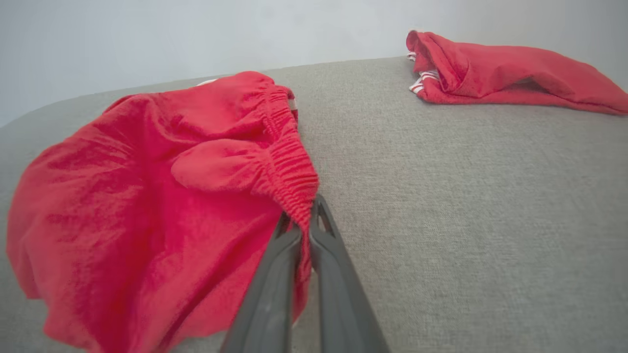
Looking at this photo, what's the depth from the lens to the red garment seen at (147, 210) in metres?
About 0.176m from the camera.

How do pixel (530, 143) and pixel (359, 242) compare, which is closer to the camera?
Pixel (359, 242), it seems.

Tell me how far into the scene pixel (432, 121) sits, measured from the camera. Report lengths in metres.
That's 0.229m.

